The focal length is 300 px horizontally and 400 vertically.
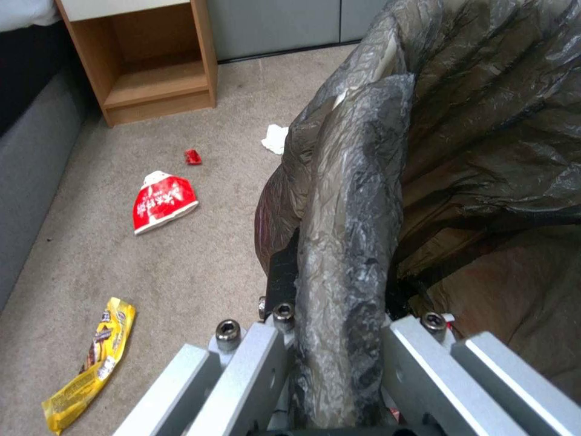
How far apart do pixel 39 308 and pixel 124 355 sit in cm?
21.0

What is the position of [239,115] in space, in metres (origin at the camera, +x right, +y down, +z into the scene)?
(-0.166, -0.271, 1.008)

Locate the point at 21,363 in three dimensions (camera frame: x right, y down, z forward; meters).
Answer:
(-0.470, 0.186, 0.521)

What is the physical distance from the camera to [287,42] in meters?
1.248

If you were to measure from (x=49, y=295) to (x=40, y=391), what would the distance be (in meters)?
0.167

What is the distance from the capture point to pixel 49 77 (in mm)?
814

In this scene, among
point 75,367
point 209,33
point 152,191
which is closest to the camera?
point 75,367

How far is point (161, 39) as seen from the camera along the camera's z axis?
1164 mm

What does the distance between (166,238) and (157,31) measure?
2.533 feet

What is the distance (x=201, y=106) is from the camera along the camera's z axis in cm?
105.7

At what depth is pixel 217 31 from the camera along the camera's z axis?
3.919 feet

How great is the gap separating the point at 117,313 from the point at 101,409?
13.1 cm

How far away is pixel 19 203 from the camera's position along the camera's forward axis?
0.651 m

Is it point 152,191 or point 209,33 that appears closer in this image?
point 152,191

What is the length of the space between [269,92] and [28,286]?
0.807m

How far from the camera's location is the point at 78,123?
93.1 cm

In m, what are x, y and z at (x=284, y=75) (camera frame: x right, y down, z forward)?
(-0.019, -0.424, 1.151)

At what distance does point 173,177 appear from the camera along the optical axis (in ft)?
2.475

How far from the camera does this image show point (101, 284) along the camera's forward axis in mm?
619

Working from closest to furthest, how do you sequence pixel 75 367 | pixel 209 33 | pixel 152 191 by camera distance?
pixel 75 367
pixel 152 191
pixel 209 33

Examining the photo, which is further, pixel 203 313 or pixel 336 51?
pixel 336 51

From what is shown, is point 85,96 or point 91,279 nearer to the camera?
point 91,279

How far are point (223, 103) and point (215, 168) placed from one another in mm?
284
